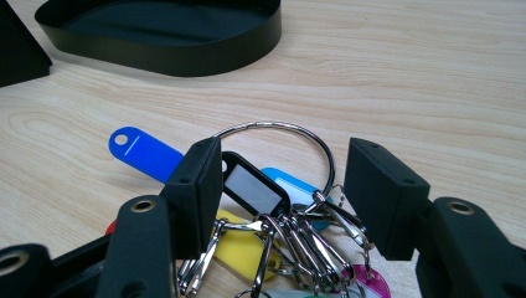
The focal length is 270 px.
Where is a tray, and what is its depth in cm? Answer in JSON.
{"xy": [173, 37], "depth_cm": 28.9}
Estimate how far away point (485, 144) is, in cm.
16.2
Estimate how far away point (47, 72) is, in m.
0.259
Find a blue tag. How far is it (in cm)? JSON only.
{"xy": [134, 145], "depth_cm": 15.3}
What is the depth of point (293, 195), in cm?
13.6
